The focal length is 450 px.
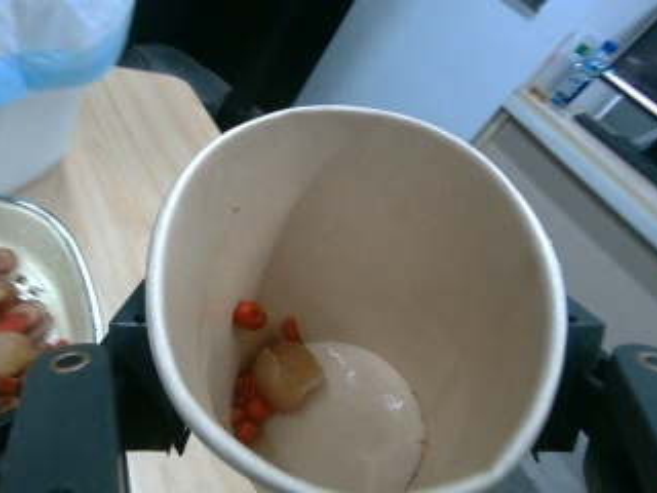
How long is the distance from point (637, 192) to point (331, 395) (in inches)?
52.58

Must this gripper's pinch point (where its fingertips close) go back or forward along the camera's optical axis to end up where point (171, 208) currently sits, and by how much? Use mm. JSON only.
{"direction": "back", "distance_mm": 40}

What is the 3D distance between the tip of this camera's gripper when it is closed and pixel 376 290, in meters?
0.03

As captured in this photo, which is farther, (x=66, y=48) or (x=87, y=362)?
(x=66, y=48)

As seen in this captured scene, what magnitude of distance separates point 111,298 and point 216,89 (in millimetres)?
1658

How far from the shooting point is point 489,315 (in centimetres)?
9.2

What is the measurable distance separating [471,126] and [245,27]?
2.889 ft

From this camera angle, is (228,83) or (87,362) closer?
(87,362)

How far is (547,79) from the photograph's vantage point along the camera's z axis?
1341 mm

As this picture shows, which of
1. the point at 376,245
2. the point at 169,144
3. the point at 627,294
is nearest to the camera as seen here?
the point at 376,245

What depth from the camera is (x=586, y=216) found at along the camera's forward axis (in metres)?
1.25

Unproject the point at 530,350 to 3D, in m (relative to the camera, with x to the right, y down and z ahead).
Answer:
(0.033, 0.017, 0.075)

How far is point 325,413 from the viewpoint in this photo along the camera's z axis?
0.424ft

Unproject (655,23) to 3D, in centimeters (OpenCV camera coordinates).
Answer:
(101.0, -69.1, 145.3)

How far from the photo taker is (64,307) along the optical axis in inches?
9.23

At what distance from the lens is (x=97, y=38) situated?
29.3 cm

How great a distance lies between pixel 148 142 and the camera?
0.53 meters

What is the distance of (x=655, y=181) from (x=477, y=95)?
0.57 metres

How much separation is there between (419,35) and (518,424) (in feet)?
5.37

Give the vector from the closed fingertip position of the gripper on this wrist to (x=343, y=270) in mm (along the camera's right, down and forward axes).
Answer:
(4, 1, 25)

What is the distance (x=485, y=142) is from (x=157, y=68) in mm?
1239

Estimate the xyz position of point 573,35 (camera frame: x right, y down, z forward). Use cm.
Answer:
(65.8, -56.8, 124.6)

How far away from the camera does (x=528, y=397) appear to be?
0.07 meters

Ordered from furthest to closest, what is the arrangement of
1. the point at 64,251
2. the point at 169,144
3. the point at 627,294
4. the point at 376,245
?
the point at 627,294, the point at 169,144, the point at 64,251, the point at 376,245

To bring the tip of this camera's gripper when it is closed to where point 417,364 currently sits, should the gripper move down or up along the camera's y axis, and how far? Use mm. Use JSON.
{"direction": "down", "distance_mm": 28}

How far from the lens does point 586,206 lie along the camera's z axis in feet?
4.08

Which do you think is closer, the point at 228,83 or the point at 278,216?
the point at 278,216
